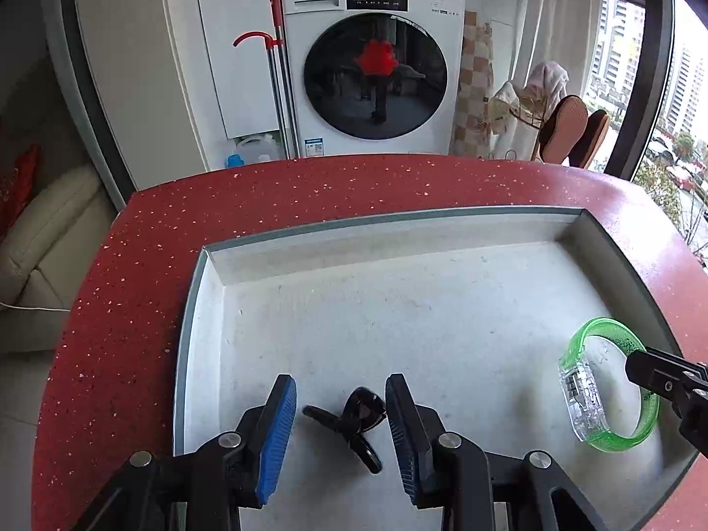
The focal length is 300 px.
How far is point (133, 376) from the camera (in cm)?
15.9
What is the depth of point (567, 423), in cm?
12.3
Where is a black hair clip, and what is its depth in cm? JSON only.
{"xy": [363, 411], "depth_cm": 11.9}
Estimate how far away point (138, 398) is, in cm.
15.0
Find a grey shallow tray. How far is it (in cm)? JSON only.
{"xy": [470, 302], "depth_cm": 17.4}
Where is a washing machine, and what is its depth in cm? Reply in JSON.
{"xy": [374, 104], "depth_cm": 89.6}
